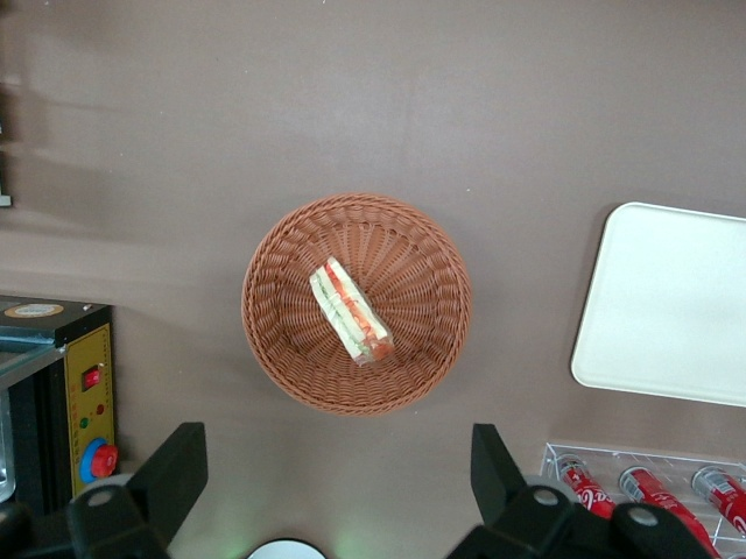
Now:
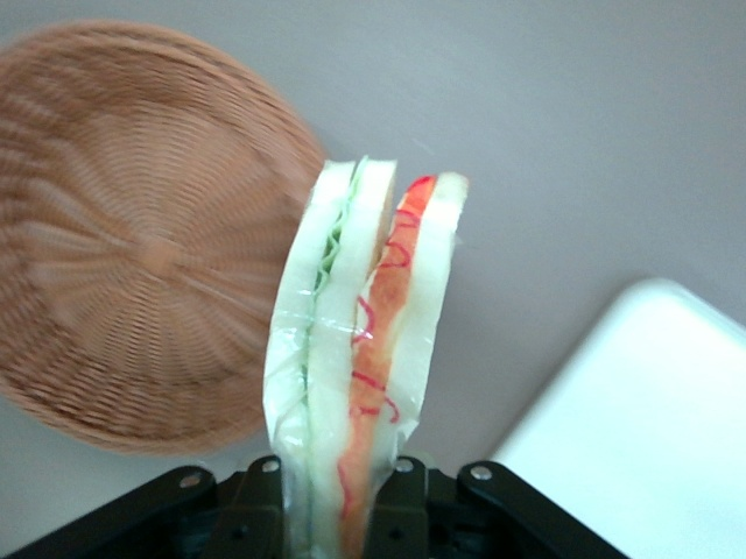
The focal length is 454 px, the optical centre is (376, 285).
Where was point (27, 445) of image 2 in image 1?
[320, 442]
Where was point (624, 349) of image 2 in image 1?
[624, 248]
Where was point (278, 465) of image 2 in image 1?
on the gripper
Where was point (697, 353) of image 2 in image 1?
[664, 233]
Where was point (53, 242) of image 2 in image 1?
[303, 321]
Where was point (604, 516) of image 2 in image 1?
[657, 345]
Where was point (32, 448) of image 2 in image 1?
[323, 443]
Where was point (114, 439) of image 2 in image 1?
[381, 406]
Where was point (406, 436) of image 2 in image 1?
moved
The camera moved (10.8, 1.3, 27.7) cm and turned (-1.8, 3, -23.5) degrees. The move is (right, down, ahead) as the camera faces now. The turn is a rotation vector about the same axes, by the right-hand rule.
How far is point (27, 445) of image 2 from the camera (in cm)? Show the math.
In image 1: (320, 442)
Lens distortion: small
Corrected for the turn = (320, 442) rotated by (1.8, -3, 23.5) degrees = (242, 388)
Disparity in x = 242 - 27 = 215 px
Pixels from centre = 242 - 376 = -134 px
Depth = (focal length * move right - pixels from centre * move ahead) / disparity = (454 * 10.8 - (-134) * 27.7) / 215 = (4903.2 - (-3711.8)) / 215 = 8615 / 215 = 40.1 cm
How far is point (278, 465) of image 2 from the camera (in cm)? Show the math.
In image 1: it moves with the camera, so can't triangulate
Depth ≈ 11.9 cm
